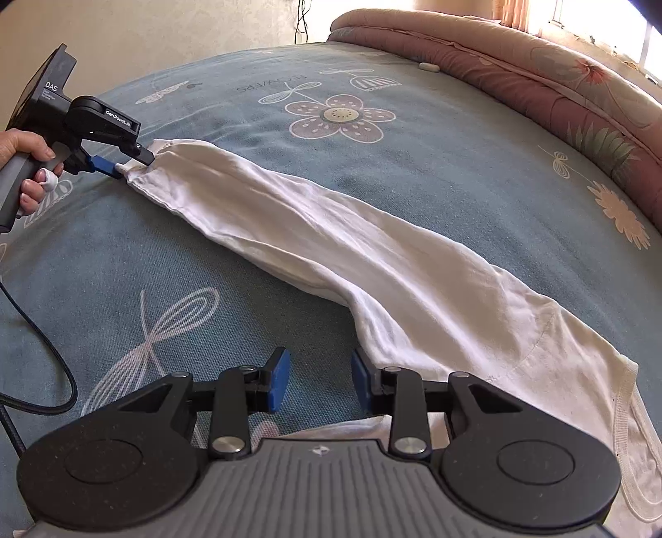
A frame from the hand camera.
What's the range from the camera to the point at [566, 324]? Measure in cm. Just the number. 19.2
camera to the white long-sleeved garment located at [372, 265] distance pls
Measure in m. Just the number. 0.216
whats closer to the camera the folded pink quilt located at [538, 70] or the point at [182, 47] folded pink quilt located at [538, 70]
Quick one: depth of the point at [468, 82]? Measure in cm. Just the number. 58.4
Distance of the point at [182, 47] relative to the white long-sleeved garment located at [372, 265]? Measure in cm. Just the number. 154.9
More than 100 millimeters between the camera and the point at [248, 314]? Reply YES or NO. YES.
